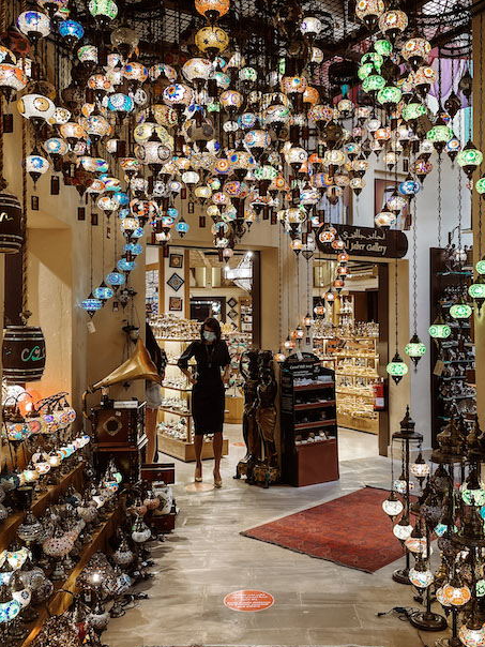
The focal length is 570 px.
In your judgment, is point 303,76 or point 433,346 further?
point 433,346

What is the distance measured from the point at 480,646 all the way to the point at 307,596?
158cm

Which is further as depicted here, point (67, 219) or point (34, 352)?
point (67, 219)

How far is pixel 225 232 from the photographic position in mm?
6310

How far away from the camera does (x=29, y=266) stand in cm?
599

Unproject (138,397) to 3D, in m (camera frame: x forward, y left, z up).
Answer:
(7.15, 1.29, -0.93)

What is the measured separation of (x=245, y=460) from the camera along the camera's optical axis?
837 cm

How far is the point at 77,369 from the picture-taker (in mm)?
6315

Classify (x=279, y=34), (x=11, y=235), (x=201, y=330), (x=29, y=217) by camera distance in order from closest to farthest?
(x=11, y=235) < (x=279, y=34) < (x=29, y=217) < (x=201, y=330)

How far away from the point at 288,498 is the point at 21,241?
16.8 feet

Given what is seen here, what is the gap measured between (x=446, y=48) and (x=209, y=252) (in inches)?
317

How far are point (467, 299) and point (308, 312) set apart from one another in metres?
2.63

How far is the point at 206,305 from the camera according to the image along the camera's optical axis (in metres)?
17.9

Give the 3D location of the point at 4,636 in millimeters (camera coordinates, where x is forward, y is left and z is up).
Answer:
(3005, 1227, -1620)

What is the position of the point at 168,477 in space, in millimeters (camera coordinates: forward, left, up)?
(6388, 821, -1715)

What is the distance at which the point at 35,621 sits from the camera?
10.7 feet

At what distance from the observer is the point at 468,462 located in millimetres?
3465

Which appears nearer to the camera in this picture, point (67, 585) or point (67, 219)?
point (67, 585)

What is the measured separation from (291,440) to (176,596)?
357cm

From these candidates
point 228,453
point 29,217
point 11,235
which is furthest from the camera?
point 228,453

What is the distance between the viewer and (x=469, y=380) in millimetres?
8564

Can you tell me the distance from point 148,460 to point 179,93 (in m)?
5.64

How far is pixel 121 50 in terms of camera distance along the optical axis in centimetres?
364
